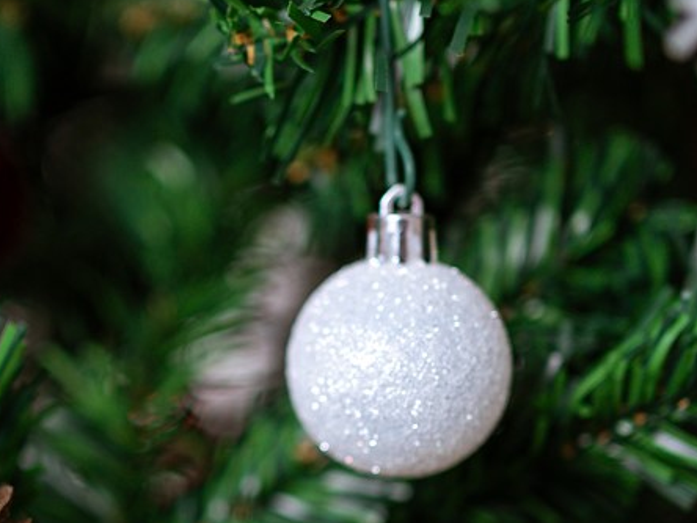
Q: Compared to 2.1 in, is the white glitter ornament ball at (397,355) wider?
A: No
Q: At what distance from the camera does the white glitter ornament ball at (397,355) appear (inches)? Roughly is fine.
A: I'd say 8 in.
